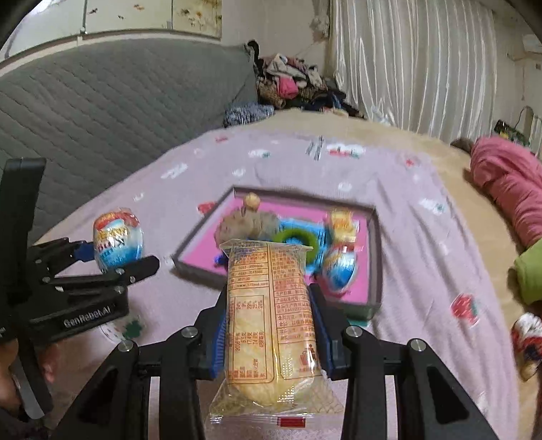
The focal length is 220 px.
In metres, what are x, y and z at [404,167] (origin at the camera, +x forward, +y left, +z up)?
(0.622, -0.441, 0.182)

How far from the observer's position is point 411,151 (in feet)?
2.697

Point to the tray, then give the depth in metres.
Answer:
[376,255], 0.322 metres

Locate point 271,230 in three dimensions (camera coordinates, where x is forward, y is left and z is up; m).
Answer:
(0.360, 0.000, -0.017)

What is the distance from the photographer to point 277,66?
5.345 feet

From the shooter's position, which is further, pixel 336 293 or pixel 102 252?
pixel 336 293

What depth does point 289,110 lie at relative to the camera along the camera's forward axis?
1.559 m

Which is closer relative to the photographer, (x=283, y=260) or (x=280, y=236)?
(x=283, y=260)

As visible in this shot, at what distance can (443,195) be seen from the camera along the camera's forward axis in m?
0.487

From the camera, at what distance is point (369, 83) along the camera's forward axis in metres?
1.856

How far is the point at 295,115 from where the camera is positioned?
137.6 centimetres

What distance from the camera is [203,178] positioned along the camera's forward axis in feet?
1.861

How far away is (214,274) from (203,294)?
3.9cm

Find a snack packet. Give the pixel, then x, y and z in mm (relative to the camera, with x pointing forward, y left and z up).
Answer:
[271,327], at (83, 0, -44)

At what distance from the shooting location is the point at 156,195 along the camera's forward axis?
20.04 inches

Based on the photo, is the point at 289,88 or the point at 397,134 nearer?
the point at 397,134

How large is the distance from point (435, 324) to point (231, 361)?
11.52 inches

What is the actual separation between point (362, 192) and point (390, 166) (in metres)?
0.248

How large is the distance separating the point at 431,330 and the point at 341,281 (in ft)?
0.502
